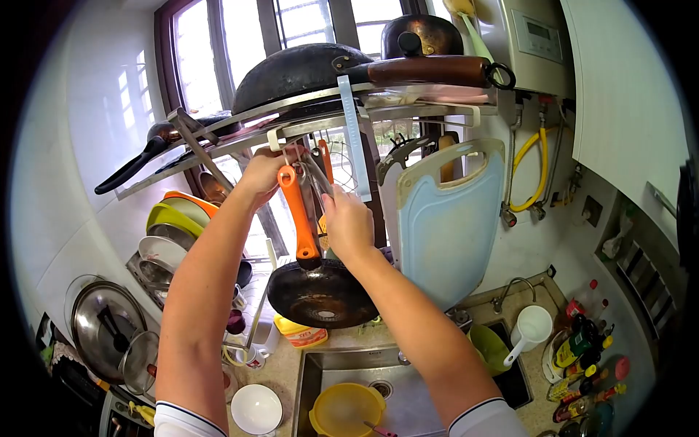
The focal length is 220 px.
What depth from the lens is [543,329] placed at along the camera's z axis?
485mm

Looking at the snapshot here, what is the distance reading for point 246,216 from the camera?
30.7cm

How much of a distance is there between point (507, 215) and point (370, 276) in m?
0.46

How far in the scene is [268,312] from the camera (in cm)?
86.7

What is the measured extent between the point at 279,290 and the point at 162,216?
1.165 feet

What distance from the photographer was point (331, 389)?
67.0cm

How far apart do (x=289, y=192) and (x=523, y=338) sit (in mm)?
789

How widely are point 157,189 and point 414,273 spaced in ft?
3.28

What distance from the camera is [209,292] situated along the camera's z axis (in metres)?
0.22

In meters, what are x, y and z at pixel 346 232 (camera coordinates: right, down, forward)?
(-0.011, 0.026, 0.340)

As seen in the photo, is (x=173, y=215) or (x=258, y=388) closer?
(x=173, y=215)

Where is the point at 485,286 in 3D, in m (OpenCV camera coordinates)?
(0.506, 0.273, 0.720)

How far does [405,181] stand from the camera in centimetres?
25.7

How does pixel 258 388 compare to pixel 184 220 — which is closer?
pixel 184 220

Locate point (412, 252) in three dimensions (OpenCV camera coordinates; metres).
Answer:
(0.086, 0.054, 0.317)

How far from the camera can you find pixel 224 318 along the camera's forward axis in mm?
231

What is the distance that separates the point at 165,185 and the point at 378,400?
1.18m

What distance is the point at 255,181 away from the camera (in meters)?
0.31

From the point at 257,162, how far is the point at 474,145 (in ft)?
1.08

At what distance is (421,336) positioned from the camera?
25.2cm
